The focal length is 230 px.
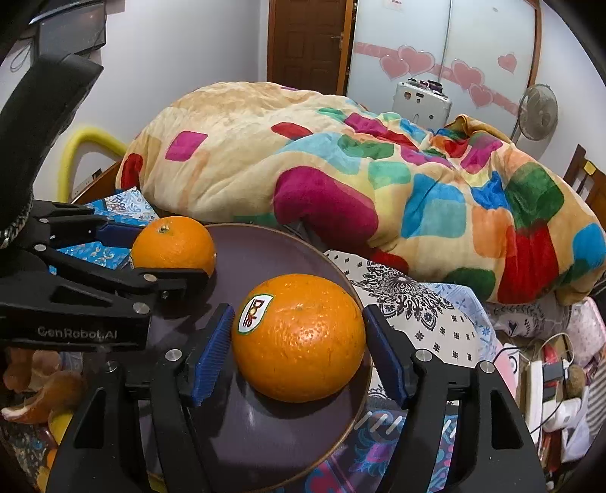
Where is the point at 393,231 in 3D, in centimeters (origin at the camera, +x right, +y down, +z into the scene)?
(14.3, -3.0, 32.3)

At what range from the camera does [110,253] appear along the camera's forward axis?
187mm

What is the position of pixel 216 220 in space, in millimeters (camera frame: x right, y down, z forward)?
(-129, -51, 366)

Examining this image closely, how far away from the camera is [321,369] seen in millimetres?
84

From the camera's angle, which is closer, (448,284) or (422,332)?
(422,332)

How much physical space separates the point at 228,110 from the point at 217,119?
5.9 cm

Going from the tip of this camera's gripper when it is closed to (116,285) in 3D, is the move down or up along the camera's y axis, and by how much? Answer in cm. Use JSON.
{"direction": "up", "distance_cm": 2.2}

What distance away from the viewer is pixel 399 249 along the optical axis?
330 mm

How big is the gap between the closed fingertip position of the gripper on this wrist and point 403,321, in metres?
0.079

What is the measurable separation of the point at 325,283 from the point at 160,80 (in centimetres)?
165.1

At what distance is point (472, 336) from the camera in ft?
0.495

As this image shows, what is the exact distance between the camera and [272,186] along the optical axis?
1.047 ft

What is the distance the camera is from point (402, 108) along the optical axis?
3.749ft

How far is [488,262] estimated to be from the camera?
277 millimetres

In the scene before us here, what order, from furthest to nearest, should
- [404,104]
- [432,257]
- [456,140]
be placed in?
[404,104] → [456,140] → [432,257]

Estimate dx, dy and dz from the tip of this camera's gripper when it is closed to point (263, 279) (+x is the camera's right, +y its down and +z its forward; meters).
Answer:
(-0.025, -0.017, 0.039)

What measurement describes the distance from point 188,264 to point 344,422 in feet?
0.412

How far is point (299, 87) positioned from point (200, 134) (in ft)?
7.185

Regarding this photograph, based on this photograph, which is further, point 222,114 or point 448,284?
point 222,114

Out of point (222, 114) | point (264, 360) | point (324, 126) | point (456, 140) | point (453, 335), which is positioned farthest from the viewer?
point (456, 140)

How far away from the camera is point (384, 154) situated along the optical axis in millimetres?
425

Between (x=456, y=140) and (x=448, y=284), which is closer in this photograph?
(x=448, y=284)

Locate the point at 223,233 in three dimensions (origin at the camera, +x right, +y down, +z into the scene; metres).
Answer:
(-0.060, -0.015, 0.188)

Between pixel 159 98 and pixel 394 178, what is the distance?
4.975 ft

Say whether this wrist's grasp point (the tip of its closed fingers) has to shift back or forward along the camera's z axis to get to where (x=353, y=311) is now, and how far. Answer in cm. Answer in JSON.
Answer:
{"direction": "back", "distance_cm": 2.9}

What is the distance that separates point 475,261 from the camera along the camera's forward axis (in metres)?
0.284

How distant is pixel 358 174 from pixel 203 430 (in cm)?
38.1
